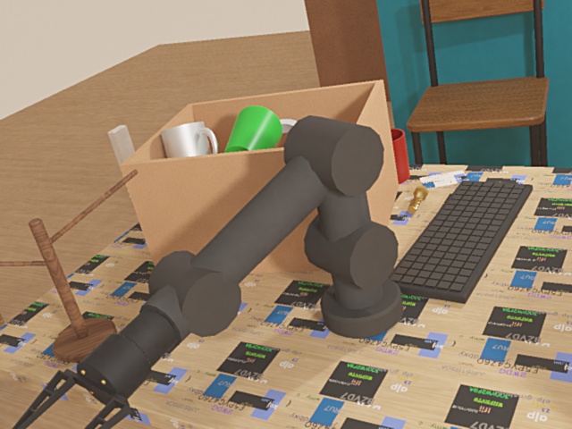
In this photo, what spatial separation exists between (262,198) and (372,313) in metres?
0.224

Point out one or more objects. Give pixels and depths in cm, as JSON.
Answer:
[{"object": "cup", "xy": [255, 130], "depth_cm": 112.9}, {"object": "card", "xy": [443, 179], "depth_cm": 131.3}]

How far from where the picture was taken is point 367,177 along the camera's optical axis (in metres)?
0.843

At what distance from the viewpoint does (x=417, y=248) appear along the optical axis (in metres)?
1.077

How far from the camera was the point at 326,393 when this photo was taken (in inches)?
33.28

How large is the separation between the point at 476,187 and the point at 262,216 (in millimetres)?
533

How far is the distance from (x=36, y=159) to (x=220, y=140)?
11.038 feet

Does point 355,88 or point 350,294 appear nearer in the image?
point 350,294

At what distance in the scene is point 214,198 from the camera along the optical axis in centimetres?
109.4

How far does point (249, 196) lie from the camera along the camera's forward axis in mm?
1073

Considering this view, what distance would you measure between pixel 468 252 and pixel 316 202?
1.021 ft

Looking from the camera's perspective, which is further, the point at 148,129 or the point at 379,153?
the point at 148,129

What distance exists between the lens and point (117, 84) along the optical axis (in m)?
5.853

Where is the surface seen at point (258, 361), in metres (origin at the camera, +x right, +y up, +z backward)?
(-0.038, -0.205, -0.931)

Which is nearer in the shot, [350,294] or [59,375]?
[59,375]

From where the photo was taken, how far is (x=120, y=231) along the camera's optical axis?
3100mm

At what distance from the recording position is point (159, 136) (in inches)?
48.00

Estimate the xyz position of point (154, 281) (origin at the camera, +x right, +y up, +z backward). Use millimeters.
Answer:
(-177, -89, -896)
